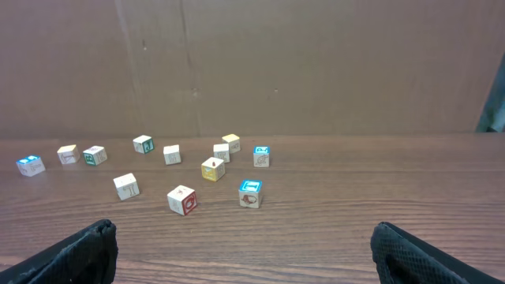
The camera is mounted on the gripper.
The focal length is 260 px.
If the green-faced cube at (x=143, y=142) gets towed away from the middle of the image, which side goes last, left or right?
right
To drag a cursor across this photo from the bee cube at (x=249, y=194) to the green-faced cube at (x=143, y=142), which way would you move the mouse, right or left?
left
Which of the green-faced cube at (x=143, y=142) or the bee cube at (x=249, y=194) has the larger y coordinate if y increases downward in the image?
the bee cube
In a depth map where nearer surfaces are rendered brighter, which of the green-faced cube at (x=143, y=142) or the bee cube at (x=249, y=194) would appear darker?
the green-faced cube
If the robot must leave behind whichever item appears nearer the bottom of the photo, which of the wooden cube at (x=181, y=197) or the green-faced cube at (x=143, y=142) does it take?
the green-faced cube
